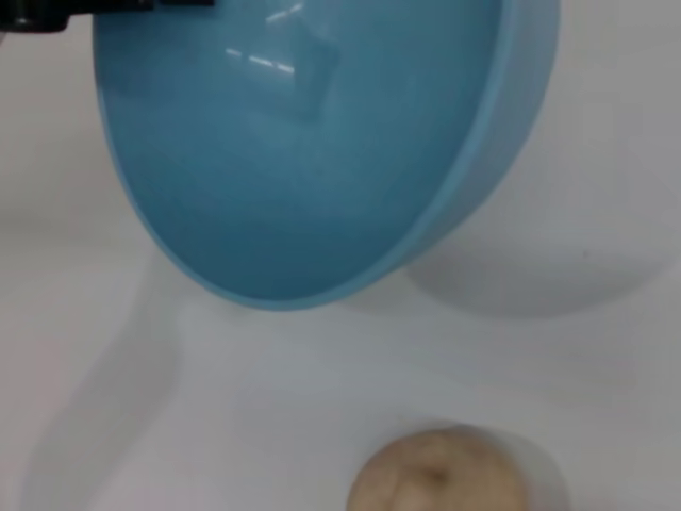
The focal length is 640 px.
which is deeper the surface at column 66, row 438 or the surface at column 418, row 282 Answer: the surface at column 66, row 438
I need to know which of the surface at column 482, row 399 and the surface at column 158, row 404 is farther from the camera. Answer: the surface at column 158, row 404
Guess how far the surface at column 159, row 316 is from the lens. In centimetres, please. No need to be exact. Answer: about 35 centimeters
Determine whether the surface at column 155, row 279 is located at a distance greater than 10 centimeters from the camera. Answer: yes
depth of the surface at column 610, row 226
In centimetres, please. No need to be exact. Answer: about 27 centimeters
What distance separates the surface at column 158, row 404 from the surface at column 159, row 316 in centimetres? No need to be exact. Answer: about 5 centimeters
